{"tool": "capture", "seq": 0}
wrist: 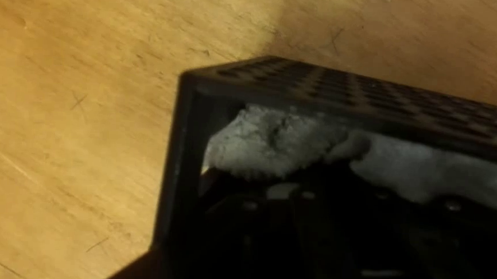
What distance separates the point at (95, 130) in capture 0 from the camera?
25.2 centimetres.
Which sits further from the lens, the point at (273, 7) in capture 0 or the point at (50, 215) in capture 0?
The point at (50, 215) in capture 0.
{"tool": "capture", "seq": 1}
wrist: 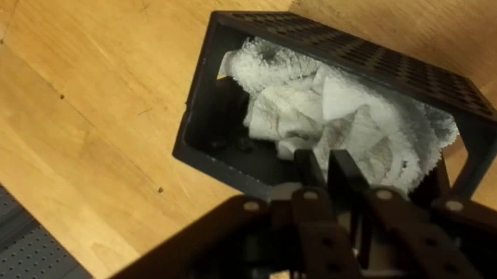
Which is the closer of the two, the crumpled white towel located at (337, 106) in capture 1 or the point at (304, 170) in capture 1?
The point at (304, 170) in capture 1.
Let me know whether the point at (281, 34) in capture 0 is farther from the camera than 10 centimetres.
Yes.
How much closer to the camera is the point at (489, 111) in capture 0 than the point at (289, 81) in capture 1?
4.6 centimetres.
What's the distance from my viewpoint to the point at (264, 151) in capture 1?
22.3 centimetres.
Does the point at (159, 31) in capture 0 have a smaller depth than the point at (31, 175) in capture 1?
Yes.
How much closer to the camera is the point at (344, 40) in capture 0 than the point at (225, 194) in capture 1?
16.0 centimetres.
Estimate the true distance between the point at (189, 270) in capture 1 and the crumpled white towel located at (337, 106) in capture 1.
12.8 centimetres.
